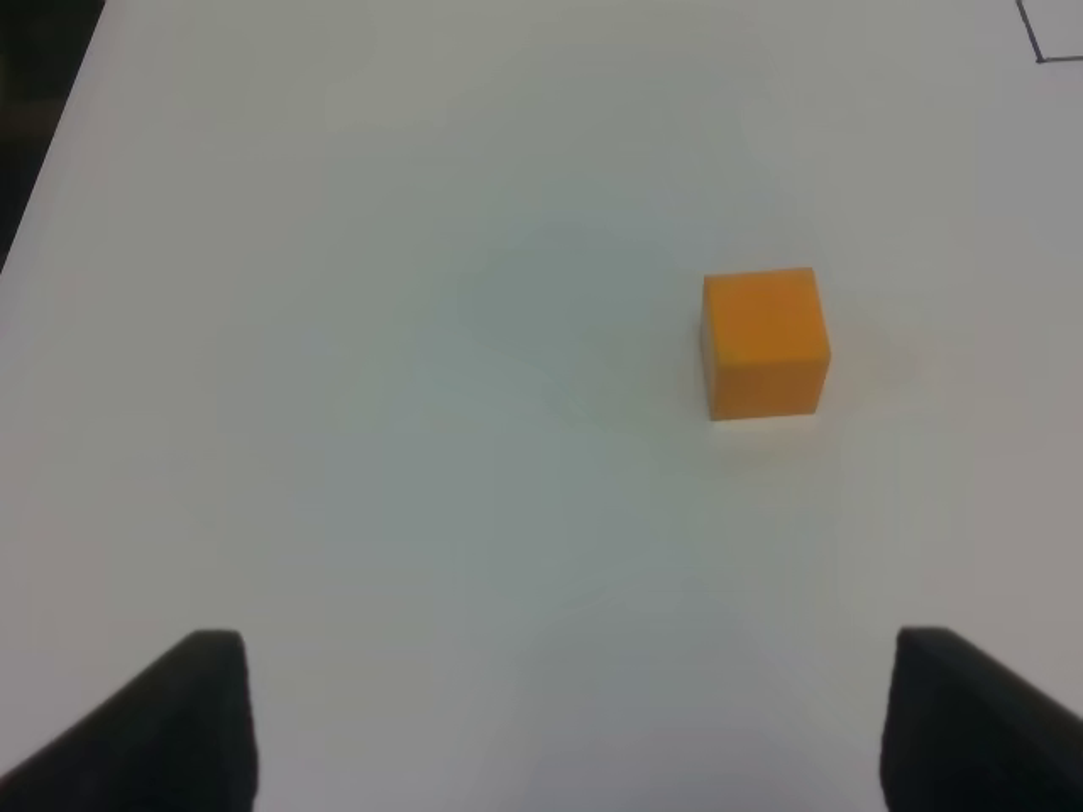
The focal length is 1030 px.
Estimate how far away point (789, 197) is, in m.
0.448
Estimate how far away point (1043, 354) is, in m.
0.398
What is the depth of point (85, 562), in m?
0.389
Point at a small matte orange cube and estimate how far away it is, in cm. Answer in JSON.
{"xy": [765, 334], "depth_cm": 36.4}
